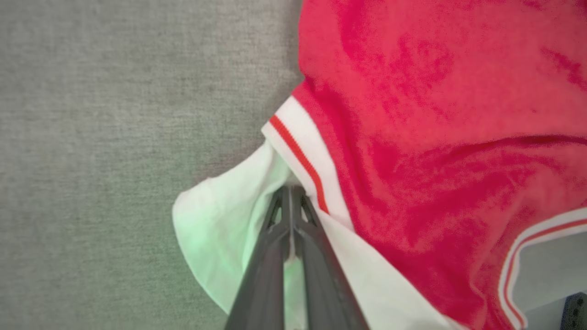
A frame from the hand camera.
Q1. When you look at this photo, can you tell me which of the two, point (468, 131) or point (126, 68), is positioned farther away from the camera that took it?
(A) point (126, 68)
(B) point (468, 131)
A1. (B)

Q2. I'm checking: point (229, 118) further than 20 centimetres from the camera?
(A) No
(B) Yes
A2. (A)

Q3. Say the depth of point (420, 213).
(A) 12 centimetres
(B) 6 centimetres
A3. (A)

Q4. How far back from the lens is point (418, 280)?
(A) 6 centimetres
(B) 27 centimetres
(C) 58 centimetres
(D) 12 centimetres
A4. (D)

Q5. Point (354, 230) — depth?
(A) 24 centimetres
(B) 11 centimetres
(C) 108 centimetres
(D) 51 centimetres
A5. (B)

Q6. Camera distance of point (424, 258)?
(A) 21 centimetres
(B) 12 centimetres
A6. (B)

Q7. dist point (418, 280) to point (468, 131)?
(A) 9 centimetres
(B) 4 centimetres
A7. (A)

